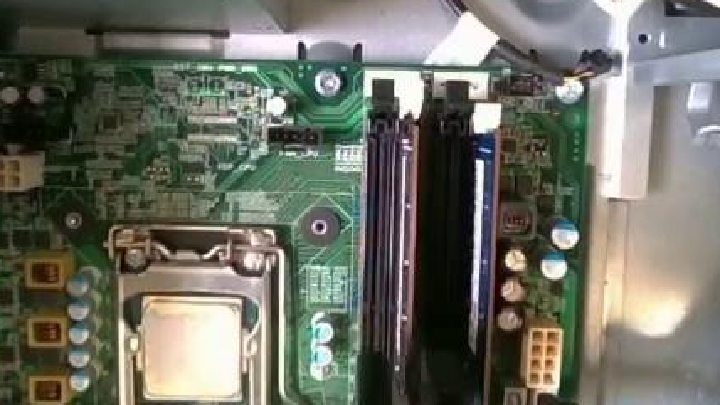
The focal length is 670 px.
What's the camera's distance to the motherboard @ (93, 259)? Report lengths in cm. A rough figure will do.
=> 20 cm
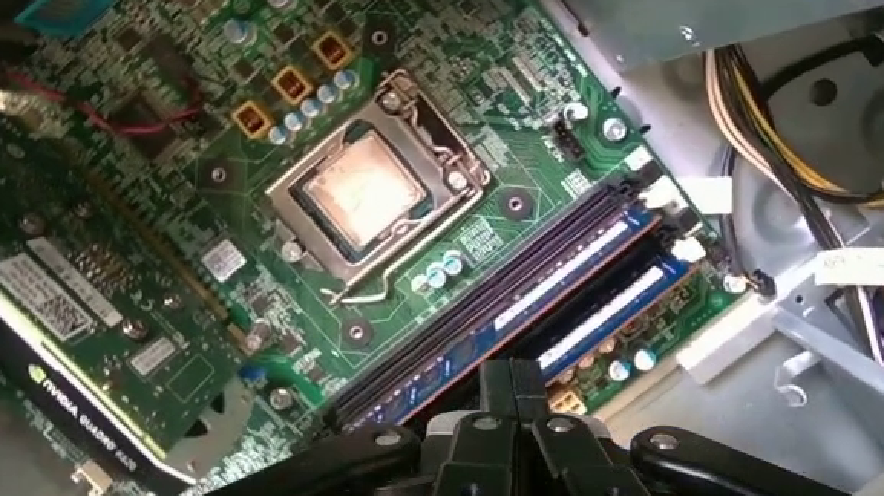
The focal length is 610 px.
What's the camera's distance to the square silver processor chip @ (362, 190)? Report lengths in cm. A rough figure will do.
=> 21 cm
